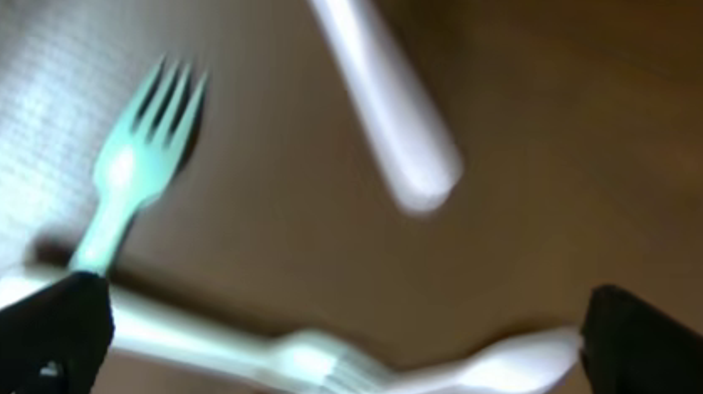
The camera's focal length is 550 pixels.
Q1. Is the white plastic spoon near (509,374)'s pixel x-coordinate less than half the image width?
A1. No

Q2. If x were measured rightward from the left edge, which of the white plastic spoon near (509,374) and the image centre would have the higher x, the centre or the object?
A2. The object

